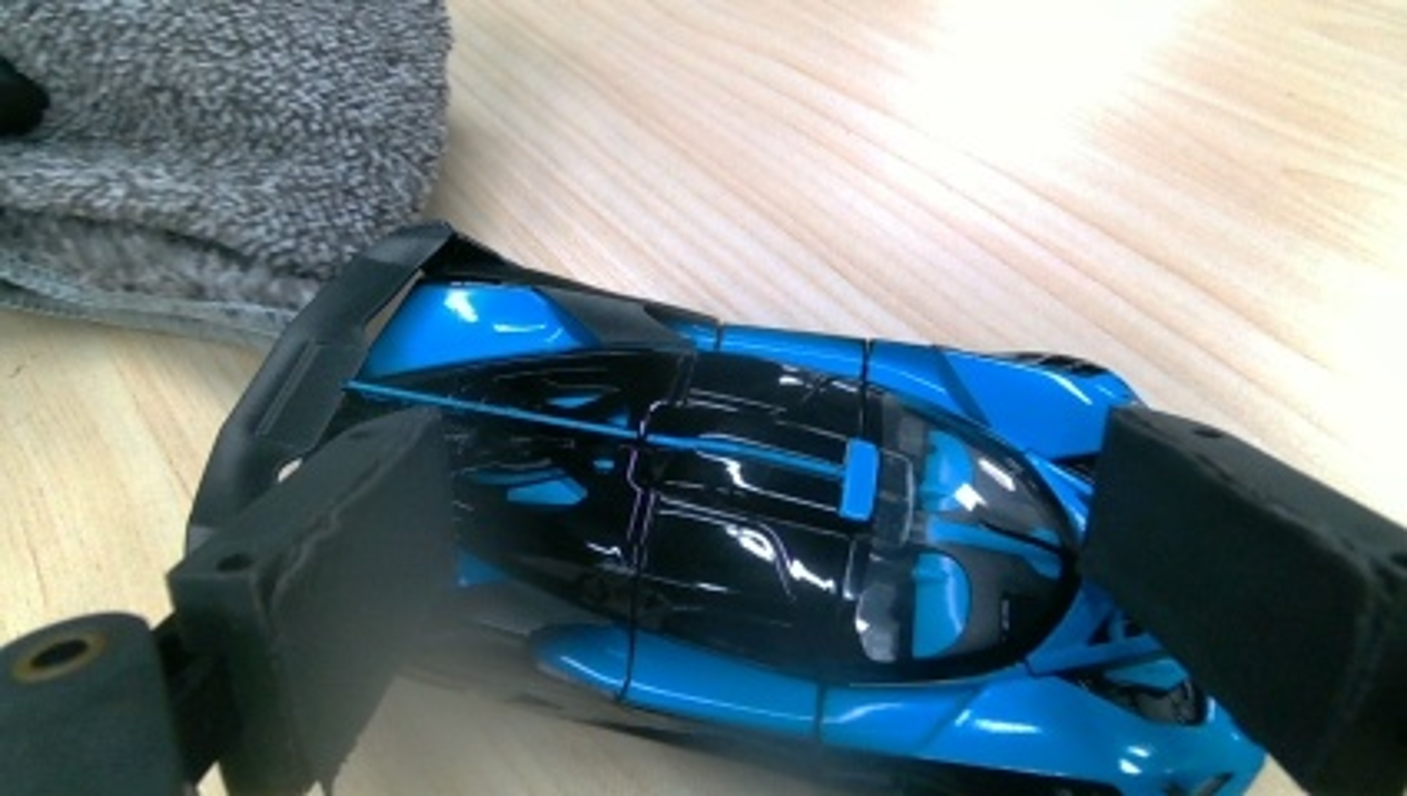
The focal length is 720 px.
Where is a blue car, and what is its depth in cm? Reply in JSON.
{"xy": [768, 505], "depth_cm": 9.4}
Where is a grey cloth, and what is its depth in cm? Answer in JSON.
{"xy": [230, 150], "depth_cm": 13.4}
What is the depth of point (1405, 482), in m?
0.13
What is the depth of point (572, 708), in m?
0.10
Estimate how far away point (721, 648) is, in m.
0.09
